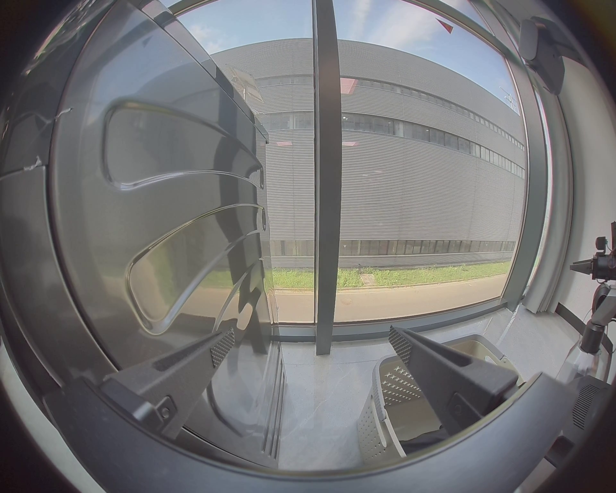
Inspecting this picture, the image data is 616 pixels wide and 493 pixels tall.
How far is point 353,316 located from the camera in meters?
0.857
